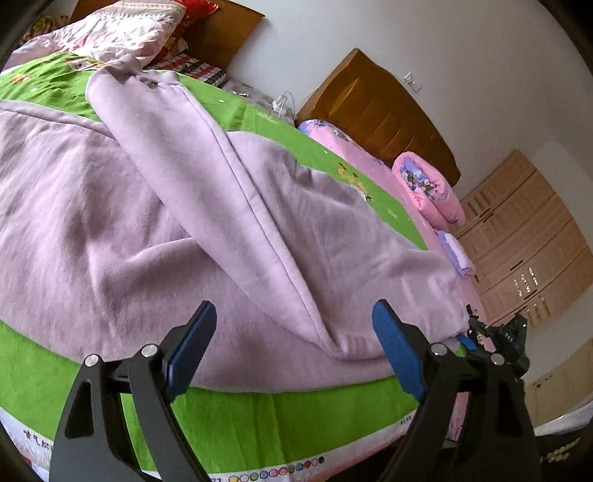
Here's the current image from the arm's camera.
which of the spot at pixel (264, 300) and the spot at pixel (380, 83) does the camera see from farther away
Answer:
spot at pixel (380, 83)
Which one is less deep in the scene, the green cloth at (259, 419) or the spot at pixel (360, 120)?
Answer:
green cloth at (259, 419)
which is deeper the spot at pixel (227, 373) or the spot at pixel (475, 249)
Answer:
spot at pixel (475, 249)
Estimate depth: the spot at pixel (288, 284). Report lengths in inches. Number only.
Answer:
6.0
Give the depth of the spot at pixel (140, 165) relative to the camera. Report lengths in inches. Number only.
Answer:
5.7
